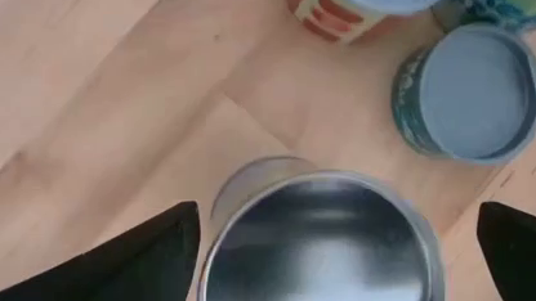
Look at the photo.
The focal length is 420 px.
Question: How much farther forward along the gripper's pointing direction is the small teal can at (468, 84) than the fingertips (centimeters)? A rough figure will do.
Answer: 9

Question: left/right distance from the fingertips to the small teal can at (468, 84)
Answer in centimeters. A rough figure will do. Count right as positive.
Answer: +6

